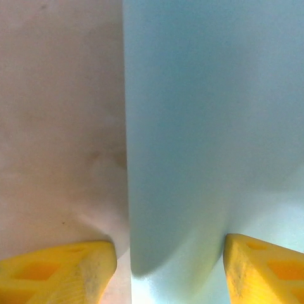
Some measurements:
Input: does pixel [13, 217] sit further than 11 cm away from the lens
Write 1 for yes and 0 for no.
Output: 0
Input: Tell me how far into the scene the paper at [228, 126] sits, measured from the camera. (Unit: centimetres) Roughly is fine. Reply in plain English.
Output: The paper at [228, 126] has a depth from the camera of 7 cm.
Input: How far is pixel [253, 139] from me, looking through this camera (centimetres)? Roughly is fine. Reply in plain English.
Output: Seen from the camera, pixel [253, 139] lies at a depth of 7 cm.
